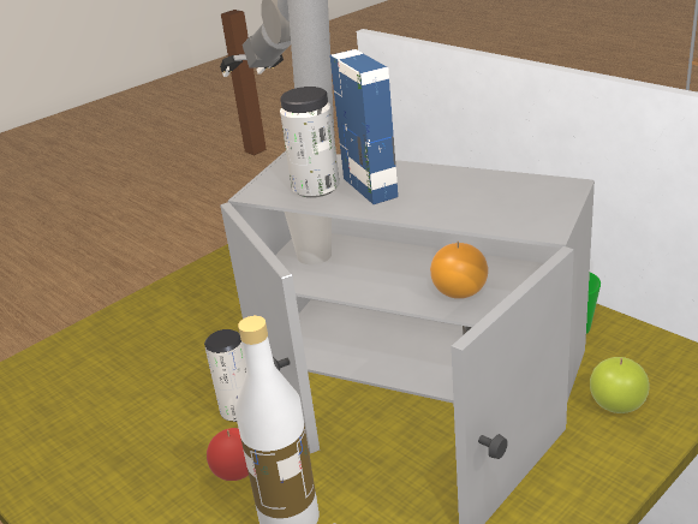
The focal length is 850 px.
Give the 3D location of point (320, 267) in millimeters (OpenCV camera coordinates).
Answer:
(-44, 8, 1302)

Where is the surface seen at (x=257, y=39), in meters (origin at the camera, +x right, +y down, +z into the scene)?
(-0.173, -0.421, 1.598)

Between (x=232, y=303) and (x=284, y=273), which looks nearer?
(x=284, y=273)

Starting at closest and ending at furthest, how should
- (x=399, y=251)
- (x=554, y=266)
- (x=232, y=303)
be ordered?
(x=554, y=266), (x=399, y=251), (x=232, y=303)

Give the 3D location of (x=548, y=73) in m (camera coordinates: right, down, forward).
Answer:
(0.349, -0.329, 1.478)

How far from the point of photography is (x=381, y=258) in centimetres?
130.6

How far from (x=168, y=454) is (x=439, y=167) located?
0.563 metres

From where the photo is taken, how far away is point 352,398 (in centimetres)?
125.8

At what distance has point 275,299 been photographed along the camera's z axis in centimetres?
107.6

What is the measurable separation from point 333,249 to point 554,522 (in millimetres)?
538

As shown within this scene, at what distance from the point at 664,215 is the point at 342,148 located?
1.966 feet

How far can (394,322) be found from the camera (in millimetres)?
1403

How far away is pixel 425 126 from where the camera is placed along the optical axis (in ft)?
5.755

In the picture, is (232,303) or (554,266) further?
(232,303)

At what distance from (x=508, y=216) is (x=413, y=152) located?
2.458 feet

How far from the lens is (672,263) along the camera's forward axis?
146.3 cm

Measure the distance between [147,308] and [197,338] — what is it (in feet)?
0.495

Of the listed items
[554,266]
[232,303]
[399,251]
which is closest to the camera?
[554,266]

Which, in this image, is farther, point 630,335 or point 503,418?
point 630,335

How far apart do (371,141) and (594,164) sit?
556mm

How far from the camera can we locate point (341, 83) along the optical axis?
3.695ft

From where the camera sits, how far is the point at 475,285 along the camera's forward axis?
1156 millimetres

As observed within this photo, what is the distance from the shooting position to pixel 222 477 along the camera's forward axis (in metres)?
1.115
